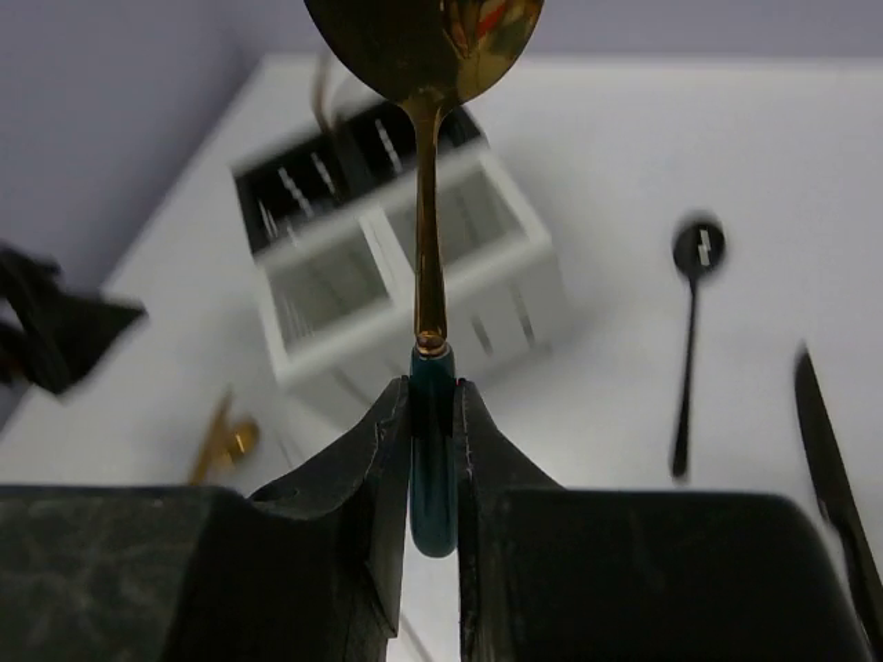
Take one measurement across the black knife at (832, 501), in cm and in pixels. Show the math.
Physical size ≈ 1.9 cm
Edges: (819, 506), (851, 495)
Size in the image = √((851 − 819)² + (506 − 495)²) = 34 px
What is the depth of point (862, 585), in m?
0.302
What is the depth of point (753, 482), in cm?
34.4
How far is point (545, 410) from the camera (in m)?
0.407
